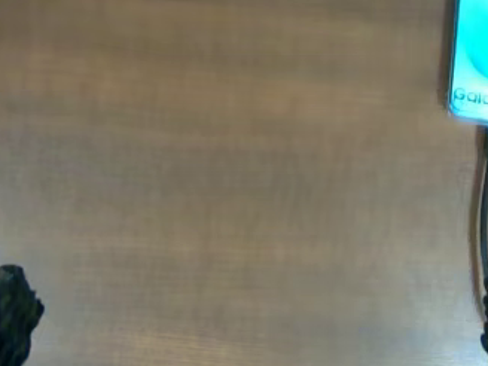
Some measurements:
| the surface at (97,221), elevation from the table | 0 mm. |
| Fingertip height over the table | 214 mm. |
